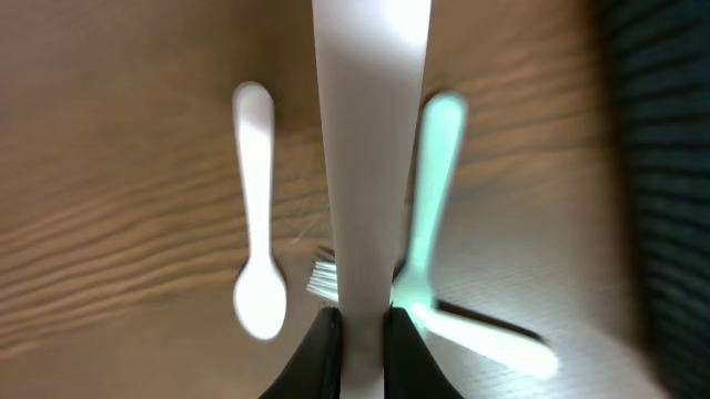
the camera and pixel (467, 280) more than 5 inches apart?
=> Yep.
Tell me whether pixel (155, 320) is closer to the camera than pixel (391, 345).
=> Nope.
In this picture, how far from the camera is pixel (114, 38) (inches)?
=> 8.6 inches.
